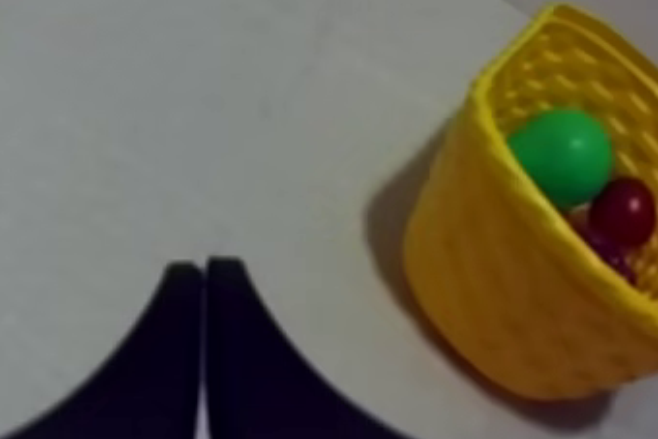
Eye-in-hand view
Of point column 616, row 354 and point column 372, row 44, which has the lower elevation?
Point column 372, row 44.

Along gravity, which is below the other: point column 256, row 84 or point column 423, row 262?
Point column 256, row 84.

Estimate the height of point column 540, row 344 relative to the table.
48 mm.

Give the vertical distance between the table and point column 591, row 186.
40 mm.

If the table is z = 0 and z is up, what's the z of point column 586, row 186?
39 mm.

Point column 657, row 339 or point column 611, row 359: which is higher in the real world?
Point column 657, row 339.

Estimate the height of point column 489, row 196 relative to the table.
86 mm.

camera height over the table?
266 mm.

